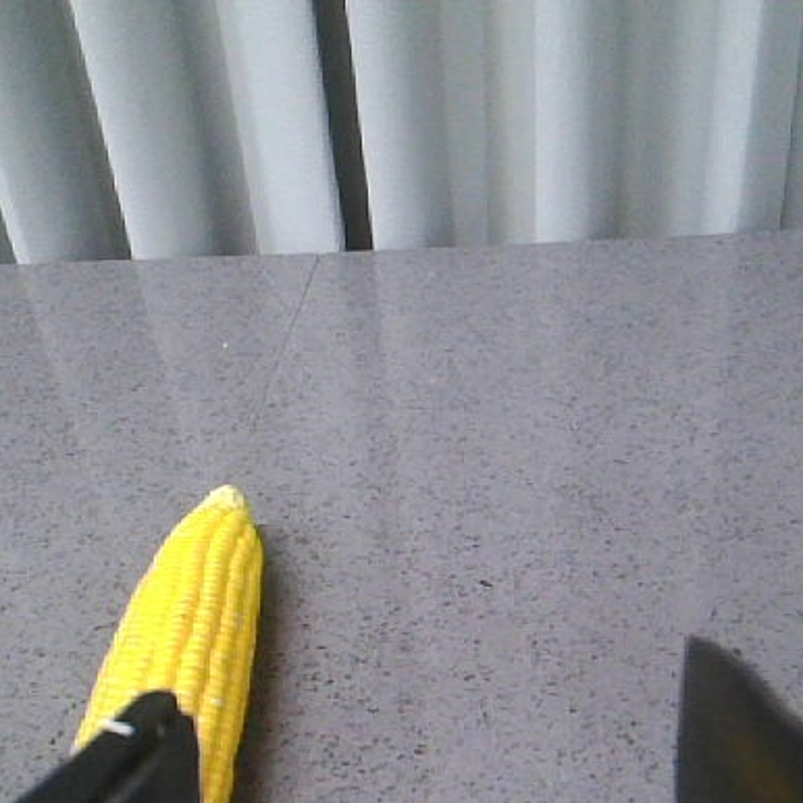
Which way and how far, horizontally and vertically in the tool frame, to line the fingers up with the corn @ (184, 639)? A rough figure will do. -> Move 8 centimetres to the left and 10 centimetres down.
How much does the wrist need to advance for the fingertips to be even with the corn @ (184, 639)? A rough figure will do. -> About 20 centimetres, forward only.
